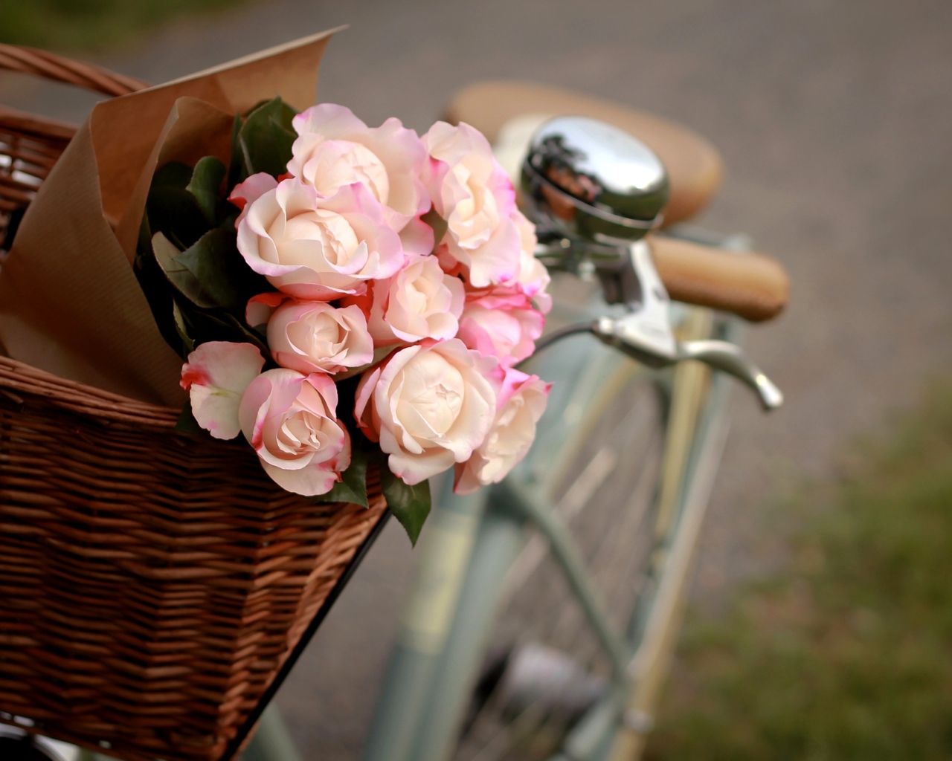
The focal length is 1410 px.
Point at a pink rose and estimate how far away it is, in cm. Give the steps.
Position in the image: (474, 203)
Edge pixels: (448, 124), (499, 282)
Apparent span = √((499 − 448)² + (282 − 124)²) = 166 px
Physical span ≈ 6.7 cm
Depth = focal length × physical span / apparent span = 1410 × 6.7 / 166 = 56.9 cm
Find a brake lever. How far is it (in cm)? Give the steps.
Position in the image: (663, 340)
Edge pixels: (632, 306), (781, 403)
Apparent span = √((781 − 632)² + (403 − 306)²) = 178 px
Physical span ≈ 9.3 cm
Depth = focal length × physical span / apparent span = 1410 × 9.3 / 178 = 73.7 cm
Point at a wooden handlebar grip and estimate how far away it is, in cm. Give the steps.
Position in the image: (721, 278)
Edge pixels: (653, 255), (786, 299)
Apparent span = √((786 − 653)² + (299 − 255)²) = 140 px
Physical span ≈ 7.8 cm
Depth = focal length × physical span / apparent span = 1410 × 7.8 / 140 = 78.6 cm
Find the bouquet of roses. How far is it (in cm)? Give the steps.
Position in the image: (351, 303)
Edge pixels: (172, 163), (523, 455)
Apparent span = √((523 − 172)² + (455 − 163)²) = 457 px
Physical span ≈ 17.7 cm
Depth = focal length × physical span / apparent span = 1410 × 17.7 / 457 = 54.6 cm
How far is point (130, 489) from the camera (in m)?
0.558
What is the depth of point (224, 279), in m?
0.542
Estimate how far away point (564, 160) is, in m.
0.695
